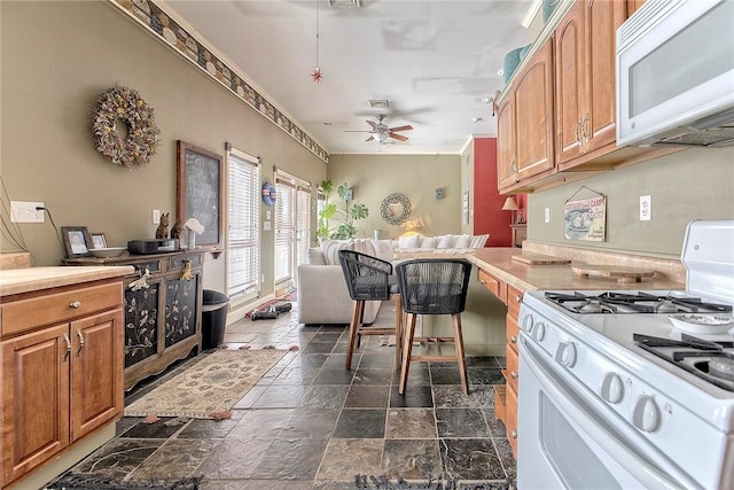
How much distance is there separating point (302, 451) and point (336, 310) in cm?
226

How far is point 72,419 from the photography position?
1622 millimetres

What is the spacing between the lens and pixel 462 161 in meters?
8.41

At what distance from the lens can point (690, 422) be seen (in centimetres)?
51

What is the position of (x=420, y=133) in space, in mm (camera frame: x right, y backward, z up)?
(1018, -6918, 2123)

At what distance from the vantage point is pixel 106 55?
8.11 feet

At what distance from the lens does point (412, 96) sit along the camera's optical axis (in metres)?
4.98

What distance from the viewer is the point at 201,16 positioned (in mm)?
3121

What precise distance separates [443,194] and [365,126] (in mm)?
2982

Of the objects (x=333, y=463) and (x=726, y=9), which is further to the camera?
(x=333, y=463)

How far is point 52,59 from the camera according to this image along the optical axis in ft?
6.90

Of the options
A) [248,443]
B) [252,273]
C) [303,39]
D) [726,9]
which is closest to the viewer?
[726,9]

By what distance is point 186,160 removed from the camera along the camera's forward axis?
332cm

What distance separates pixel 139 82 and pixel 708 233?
3.48 meters

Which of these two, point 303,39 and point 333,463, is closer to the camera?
point 333,463

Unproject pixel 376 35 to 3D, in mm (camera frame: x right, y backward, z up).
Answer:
(90, -3363, 1947)

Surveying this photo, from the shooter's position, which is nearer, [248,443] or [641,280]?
[641,280]

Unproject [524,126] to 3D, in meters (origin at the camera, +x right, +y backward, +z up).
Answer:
(1.01, -2.32, 0.75)

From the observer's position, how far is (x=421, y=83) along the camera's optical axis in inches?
178

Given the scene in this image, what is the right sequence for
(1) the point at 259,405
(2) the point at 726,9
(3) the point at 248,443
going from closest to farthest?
(2) the point at 726,9 < (3) the point at 248,443 < (1) the point at 259,405

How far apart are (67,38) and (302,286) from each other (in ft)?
9.01

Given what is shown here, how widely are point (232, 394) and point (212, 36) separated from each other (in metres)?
3.19

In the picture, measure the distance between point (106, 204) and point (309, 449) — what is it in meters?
2.10
